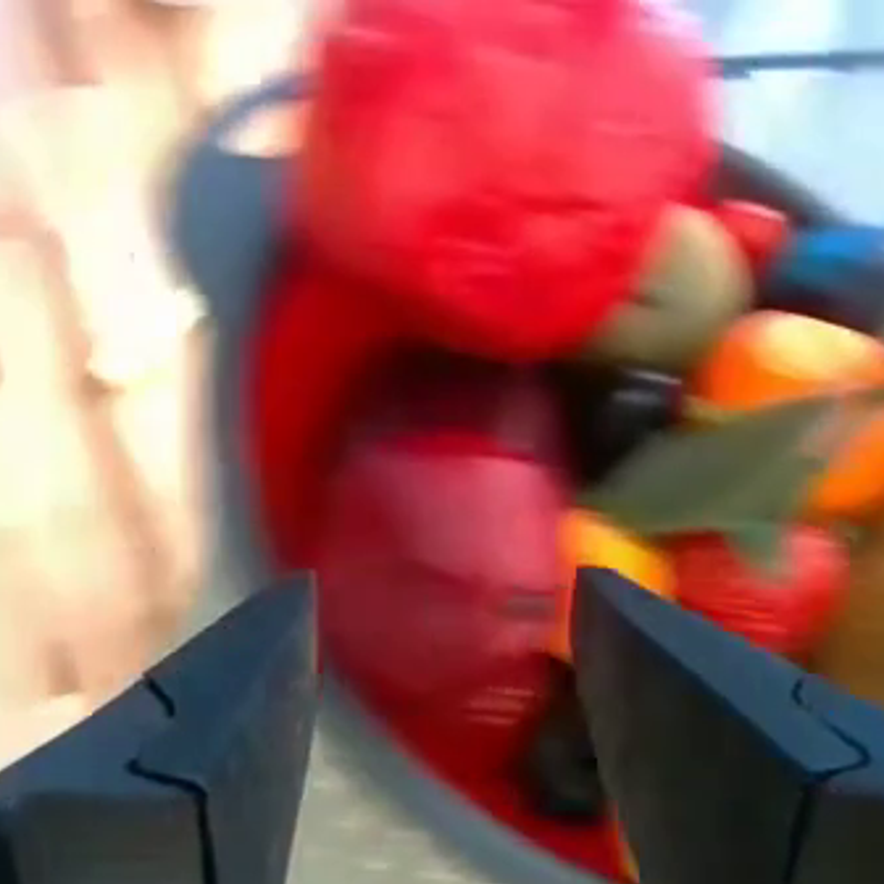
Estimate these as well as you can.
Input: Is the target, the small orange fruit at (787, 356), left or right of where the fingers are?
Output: Right
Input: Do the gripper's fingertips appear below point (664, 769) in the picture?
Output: No
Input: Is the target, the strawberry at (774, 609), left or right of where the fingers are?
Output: Right
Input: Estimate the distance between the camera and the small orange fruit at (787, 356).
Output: 16.7 cm
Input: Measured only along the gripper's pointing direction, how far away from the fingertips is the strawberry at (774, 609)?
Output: 3.6 cm
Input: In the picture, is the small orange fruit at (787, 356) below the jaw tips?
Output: No
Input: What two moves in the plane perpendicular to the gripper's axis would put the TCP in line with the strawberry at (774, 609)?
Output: Right: 5.8 cm, down: 2.0 cm
